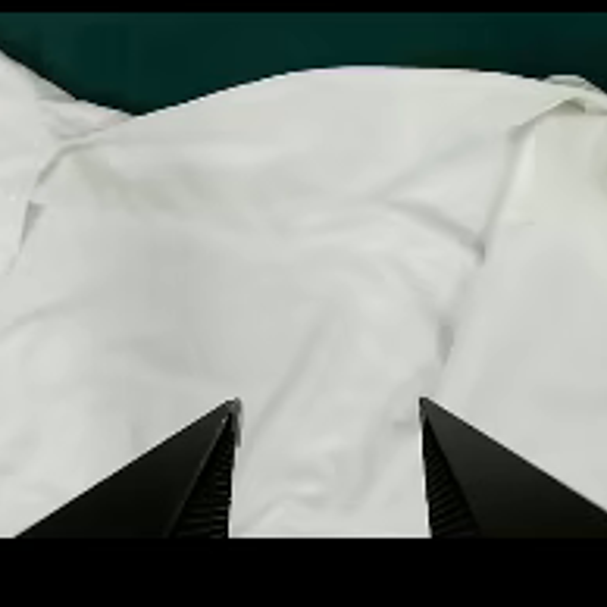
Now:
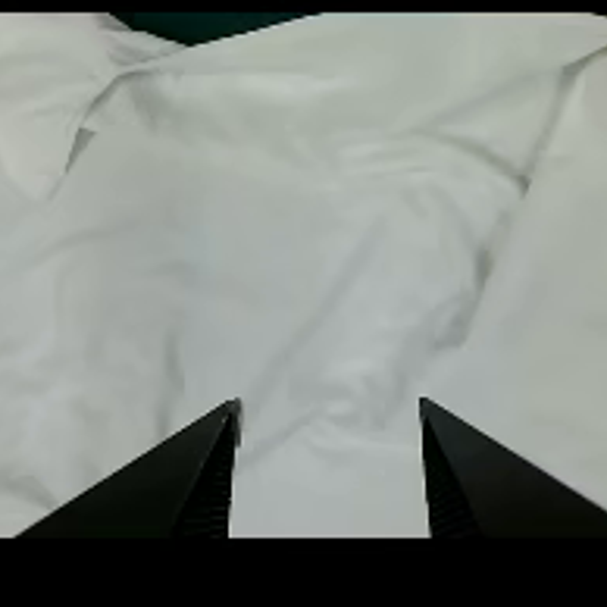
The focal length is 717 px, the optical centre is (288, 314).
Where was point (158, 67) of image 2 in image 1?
[103, 138]
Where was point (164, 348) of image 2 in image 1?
[127, 427]
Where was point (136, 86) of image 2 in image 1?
[82, 157]
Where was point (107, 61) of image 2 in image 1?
[50, 133]
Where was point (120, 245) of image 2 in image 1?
[77, 321]
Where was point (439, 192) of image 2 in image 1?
[396, 261]
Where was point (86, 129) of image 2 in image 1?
[35, 204]
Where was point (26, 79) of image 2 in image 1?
out of view
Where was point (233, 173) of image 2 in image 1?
[185, 246]
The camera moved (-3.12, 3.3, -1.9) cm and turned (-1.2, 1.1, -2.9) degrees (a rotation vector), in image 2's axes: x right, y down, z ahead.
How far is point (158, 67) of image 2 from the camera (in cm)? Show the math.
Match in image 1: (103, 138)
Lens distortion: small
Without the rotation = (103, 138) rotated by (1.2, -1.1, 2.9) degrees = (97, 111)
Parallax in x = 97 - 158 = -61 px
Pixels from centre = 97 - 288 = -191 px
Depth = (focal length * move right - pixels from centre * move ahead) / parallax = (717 * (-3.12) - (-191) * (-1.9)) / (-61) = (-2237.04 - 362.9) / (-61) = -2599.94 / (-61) = 42.6 cm
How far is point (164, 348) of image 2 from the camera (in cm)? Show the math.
Match in image 1: (127, 427)
Lens distortion: small
Without the rotation = (127, 427) rotated by (1.2, -1.1, 2.9) degrees = (108, 404)
Parallax in x = 108 - 164 = -56 px
Pixels from centre = 108 - 288 = -180 px
Depth = (focal length * move right - pixels from centre * move ahead) / parallax = (717 * (-3.12) - (-180) * (-1.9)) / (-56) = (-2237.04 - 342) / (-56) = -2579.04 / (-56) = 46.1 cm
